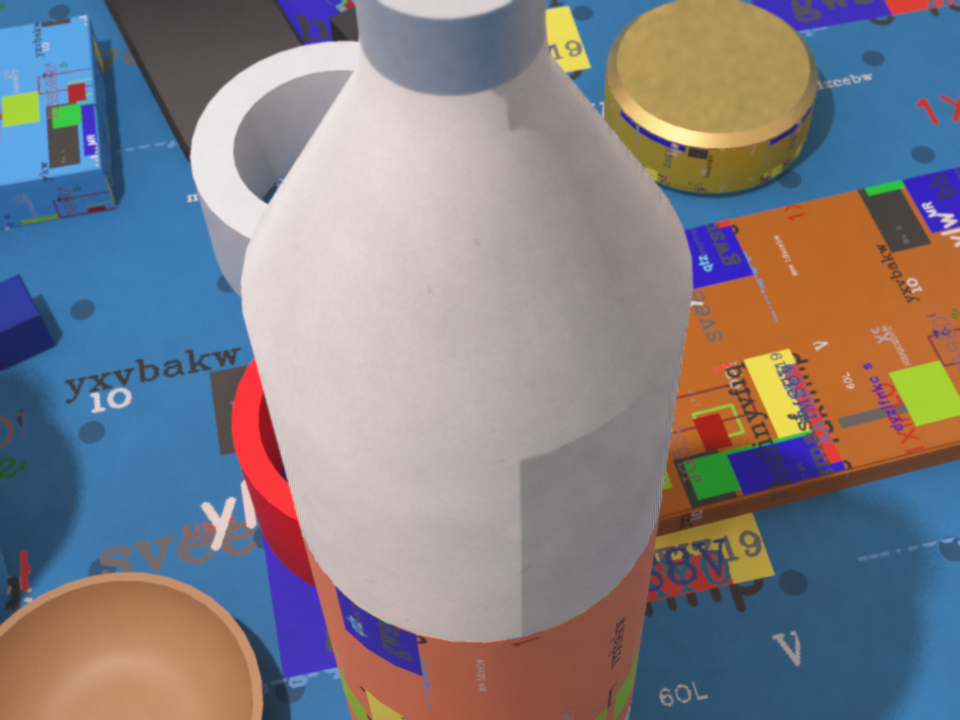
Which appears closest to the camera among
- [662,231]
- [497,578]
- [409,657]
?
[662,231]

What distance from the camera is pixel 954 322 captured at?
0.547 meters

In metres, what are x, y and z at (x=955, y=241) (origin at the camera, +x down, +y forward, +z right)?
(-0.045, 0.569, 0.182)

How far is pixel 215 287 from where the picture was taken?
582 mm

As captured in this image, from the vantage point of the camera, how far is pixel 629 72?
0.594 m

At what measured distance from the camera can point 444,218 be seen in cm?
24.3

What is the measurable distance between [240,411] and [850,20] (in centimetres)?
33.9

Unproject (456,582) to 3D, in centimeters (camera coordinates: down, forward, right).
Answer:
(4.6, 30.4, -0.5)

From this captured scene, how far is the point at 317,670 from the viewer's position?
1.610 feet

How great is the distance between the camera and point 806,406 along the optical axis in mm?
529

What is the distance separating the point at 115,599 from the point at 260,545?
0.055 m

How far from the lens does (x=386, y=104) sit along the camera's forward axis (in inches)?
9.30

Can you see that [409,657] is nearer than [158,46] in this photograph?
Yes

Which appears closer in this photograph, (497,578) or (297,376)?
(297,376)

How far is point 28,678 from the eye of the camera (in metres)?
0.481

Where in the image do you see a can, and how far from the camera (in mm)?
[710, 94], 586 mm

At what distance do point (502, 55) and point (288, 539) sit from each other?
0.290 metres

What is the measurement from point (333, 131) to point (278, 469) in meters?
0.291
